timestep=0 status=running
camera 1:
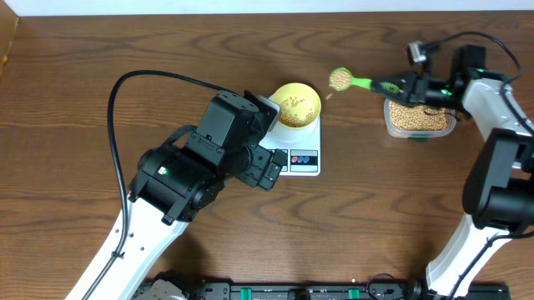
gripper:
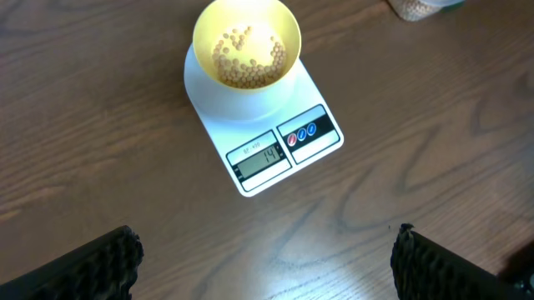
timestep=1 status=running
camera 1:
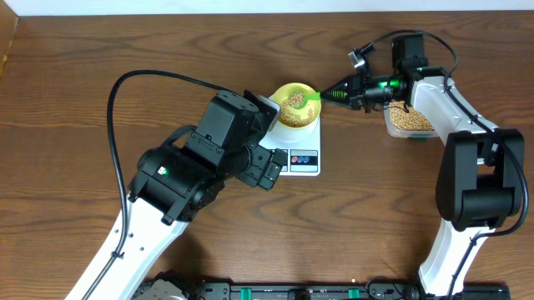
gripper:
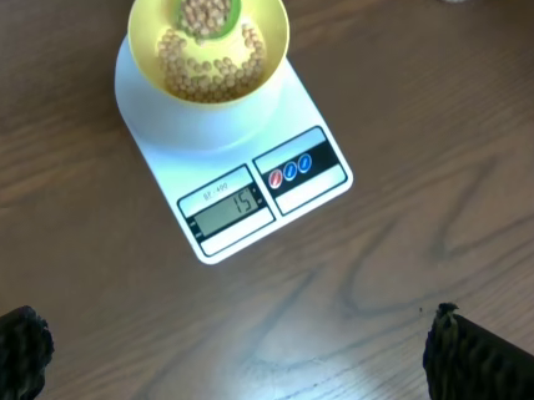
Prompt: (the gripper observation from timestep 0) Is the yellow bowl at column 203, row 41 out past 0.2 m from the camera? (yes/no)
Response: Yes.

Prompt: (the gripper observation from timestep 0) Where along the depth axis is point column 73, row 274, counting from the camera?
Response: I'd estimate 0.067 m.

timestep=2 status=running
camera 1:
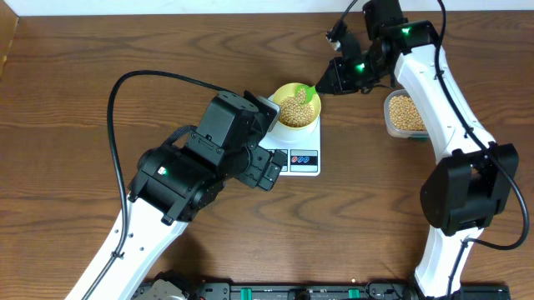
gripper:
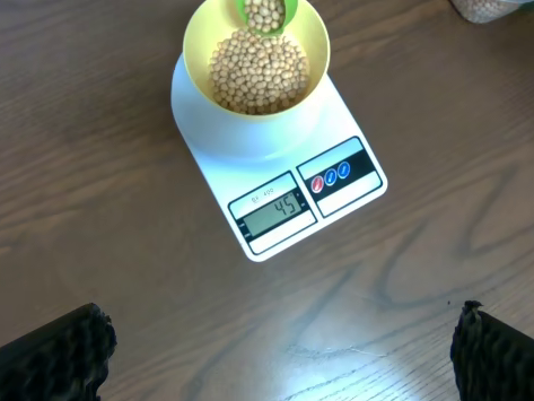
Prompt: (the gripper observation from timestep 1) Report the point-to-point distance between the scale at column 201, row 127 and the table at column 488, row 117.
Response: That's roughly 0.272 m.

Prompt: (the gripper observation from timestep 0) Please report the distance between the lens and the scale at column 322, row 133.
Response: 0.350 m from the camera.

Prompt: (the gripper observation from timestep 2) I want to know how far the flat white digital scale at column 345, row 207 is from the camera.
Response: Looks like 0.343 m.

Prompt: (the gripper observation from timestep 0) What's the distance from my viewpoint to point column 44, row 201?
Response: Maybe 0.343 m.

